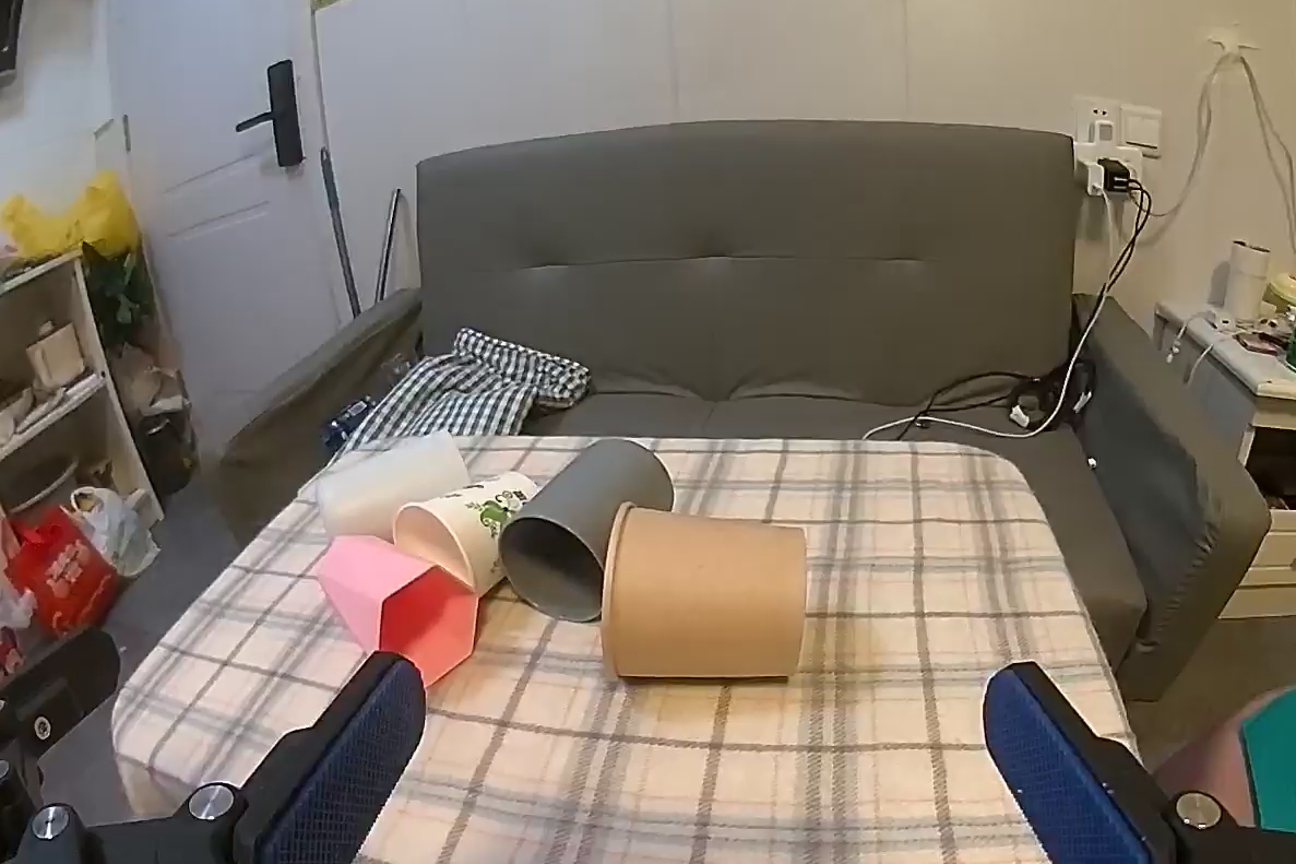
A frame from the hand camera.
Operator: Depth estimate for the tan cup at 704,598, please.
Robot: 28.4 cm
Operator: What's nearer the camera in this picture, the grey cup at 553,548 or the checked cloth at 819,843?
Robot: The checked cloth
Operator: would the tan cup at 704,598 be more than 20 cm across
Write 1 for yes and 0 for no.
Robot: 0
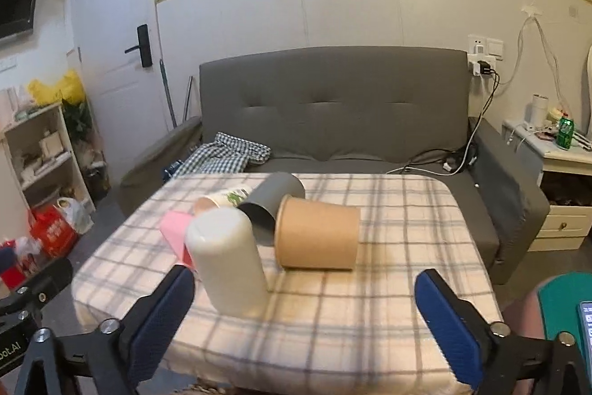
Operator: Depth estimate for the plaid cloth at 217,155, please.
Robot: 106.3 cm
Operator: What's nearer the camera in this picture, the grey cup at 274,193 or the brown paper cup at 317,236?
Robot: The brown paper cup
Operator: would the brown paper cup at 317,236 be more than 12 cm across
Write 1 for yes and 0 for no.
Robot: 0
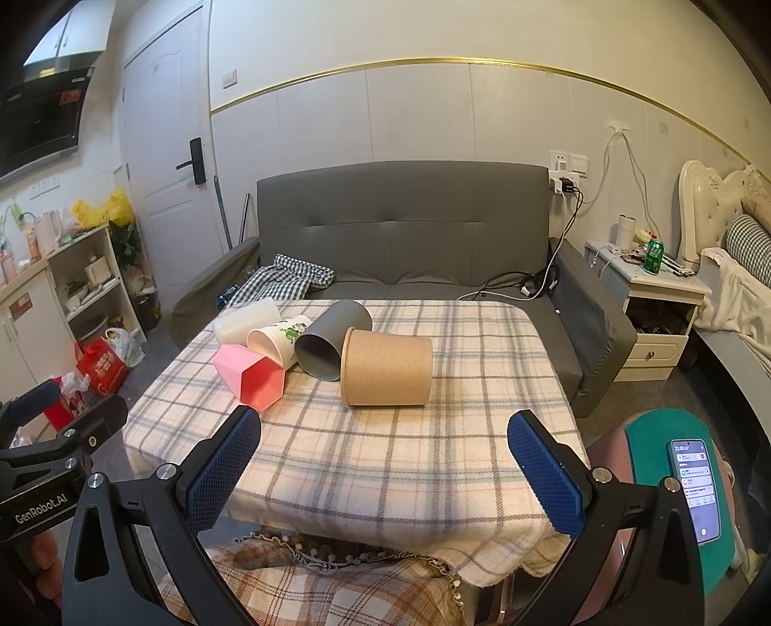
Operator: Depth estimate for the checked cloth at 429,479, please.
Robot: 23.8 cm
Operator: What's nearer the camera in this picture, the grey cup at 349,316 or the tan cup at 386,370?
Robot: The tan cup
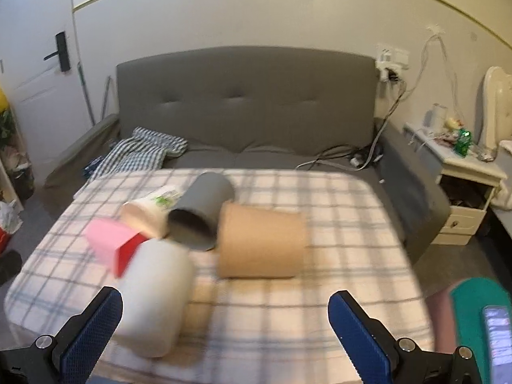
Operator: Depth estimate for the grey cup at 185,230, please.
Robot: 34.0 cm
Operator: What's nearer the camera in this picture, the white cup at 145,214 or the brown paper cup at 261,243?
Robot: The brown paper cup
